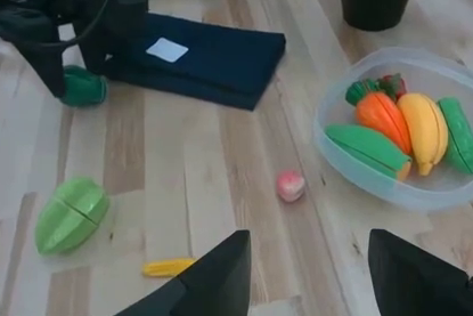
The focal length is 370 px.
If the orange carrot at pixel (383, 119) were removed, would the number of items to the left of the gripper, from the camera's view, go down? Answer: No
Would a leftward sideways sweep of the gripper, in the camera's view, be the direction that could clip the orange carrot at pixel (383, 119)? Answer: No
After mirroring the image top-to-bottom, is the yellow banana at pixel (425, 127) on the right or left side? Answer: Right
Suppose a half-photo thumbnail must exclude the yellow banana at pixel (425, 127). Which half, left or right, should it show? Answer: Left
